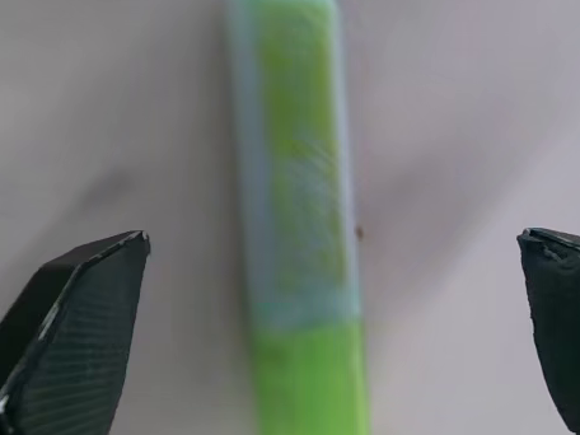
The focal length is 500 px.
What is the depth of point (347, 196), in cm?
11.1
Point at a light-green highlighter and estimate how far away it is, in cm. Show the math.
Location: (300, 227)
Edge pixels: (244, 230), (353, 222)
Size in the image = sqrt((353 - 244)^2 + (230 - 222)^2) = 109 px
True size: about 2.4 cm
Depth = focal length * true size / size in the image = 500 * 2.4 / 109 = 11.0 cm
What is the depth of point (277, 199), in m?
0.103
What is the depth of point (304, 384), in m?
0.104
